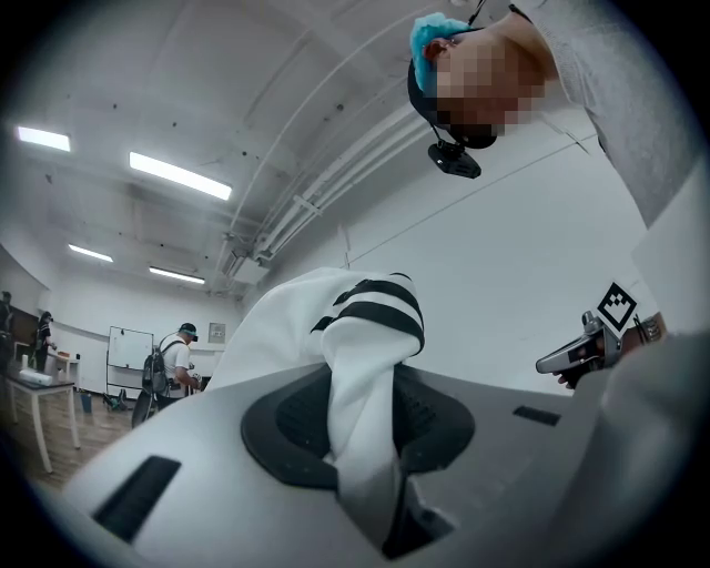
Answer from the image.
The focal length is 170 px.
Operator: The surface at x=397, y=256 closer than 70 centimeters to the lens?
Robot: no
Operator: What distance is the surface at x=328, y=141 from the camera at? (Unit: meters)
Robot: 1.453
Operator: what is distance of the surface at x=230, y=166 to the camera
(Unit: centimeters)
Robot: 174.0
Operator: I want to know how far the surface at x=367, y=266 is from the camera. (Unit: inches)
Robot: 64.3
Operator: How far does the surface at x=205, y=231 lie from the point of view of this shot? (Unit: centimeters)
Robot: 242.6
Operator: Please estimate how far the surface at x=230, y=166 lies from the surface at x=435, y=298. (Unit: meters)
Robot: 2.938
